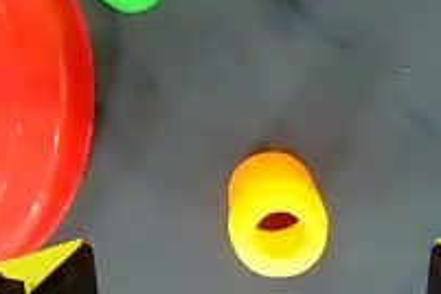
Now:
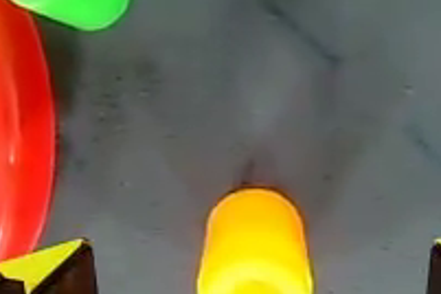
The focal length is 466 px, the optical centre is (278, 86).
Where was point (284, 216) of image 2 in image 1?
[297, 176]
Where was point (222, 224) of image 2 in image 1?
[242, 184]
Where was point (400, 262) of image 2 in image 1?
[399, 225]
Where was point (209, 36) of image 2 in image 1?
[235, 20]
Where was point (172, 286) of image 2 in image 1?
[196, 241]
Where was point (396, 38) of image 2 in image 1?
[396, 26]
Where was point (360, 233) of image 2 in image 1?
[364, 197]
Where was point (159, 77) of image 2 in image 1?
[190, 56]
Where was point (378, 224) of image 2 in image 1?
[380, 190]
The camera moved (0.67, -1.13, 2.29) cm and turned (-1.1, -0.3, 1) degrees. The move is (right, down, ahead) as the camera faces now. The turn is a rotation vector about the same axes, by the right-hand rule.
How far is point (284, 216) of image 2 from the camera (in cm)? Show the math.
Match in image 1: (297, 176)
Lens distortion: small
Corrected for the turn = (297, 176) rotated by (1.1, 0.3, -1) degrees = (301, 166)
Disparity in y = 166 - 216 = -50 px
Pixels from centre = 166 - 86 = 80 px
Depth = (focal length × move down - pixels from centre × move ahead) / disparity = (466 × (-1.13) - 80 × 2.29) / (-50) = (-526.58 - 183.2) / (-50) = -709.78 / (-50) = 14.2 cm
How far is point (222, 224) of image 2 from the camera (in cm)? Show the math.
Match in image 1: (242, 184)
Lens distortion: too large to triangulate
Estimated depth ≈ 12.9 cm
